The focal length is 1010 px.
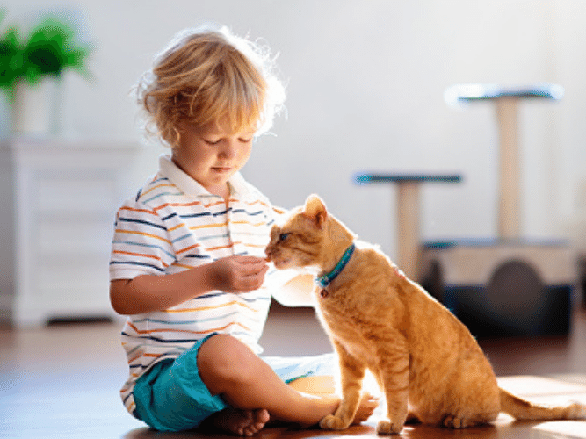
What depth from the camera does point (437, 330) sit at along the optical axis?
5.66ft

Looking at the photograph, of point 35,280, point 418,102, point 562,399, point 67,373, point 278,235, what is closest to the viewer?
point 278,235

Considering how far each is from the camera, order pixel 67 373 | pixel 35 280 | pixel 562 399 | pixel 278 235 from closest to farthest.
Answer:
1. pixel 278 235
2. pixel 562 399
3. pixel 67 373
4. pixel 35 280

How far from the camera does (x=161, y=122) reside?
1.78 m

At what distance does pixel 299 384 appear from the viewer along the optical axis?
191 cm

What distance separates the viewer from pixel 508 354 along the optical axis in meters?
3.09

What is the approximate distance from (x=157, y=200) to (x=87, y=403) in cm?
70

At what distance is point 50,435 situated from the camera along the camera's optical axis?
1.85 m

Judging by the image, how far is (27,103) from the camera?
4.64 meters

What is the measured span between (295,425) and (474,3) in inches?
163

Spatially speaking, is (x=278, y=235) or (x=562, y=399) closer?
(x=278, y=235)

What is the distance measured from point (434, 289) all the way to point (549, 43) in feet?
7.55

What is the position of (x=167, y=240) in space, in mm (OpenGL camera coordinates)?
(-217, -36, -1754)

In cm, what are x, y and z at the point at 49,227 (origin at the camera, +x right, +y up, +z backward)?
(-107, -4, -448)

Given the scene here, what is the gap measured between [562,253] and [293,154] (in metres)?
1.95

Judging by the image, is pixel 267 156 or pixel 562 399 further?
pixel 267 156

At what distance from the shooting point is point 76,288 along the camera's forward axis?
14.7 ft

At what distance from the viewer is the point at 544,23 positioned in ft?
18.3

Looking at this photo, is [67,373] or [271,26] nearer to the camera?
[67,373]

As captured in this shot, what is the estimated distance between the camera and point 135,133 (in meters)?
5.07

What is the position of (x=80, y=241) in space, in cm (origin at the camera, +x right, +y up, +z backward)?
(-94, -10, -451)

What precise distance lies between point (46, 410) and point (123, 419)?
0.80 feet

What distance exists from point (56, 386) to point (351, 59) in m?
3.21
